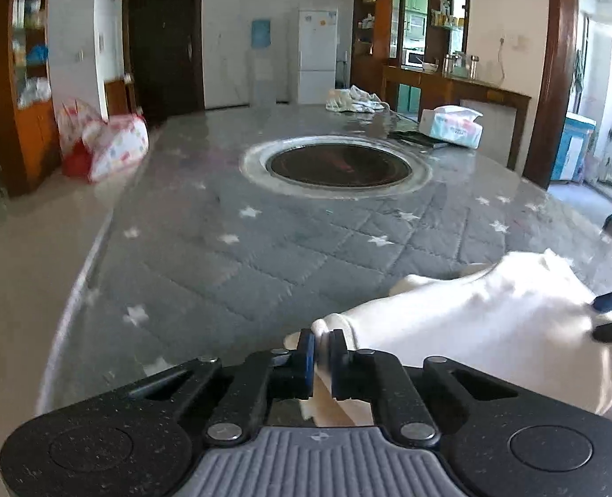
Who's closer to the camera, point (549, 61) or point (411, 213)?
Point (411, 213)

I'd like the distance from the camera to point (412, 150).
59.0 cm

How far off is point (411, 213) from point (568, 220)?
27.1 cm

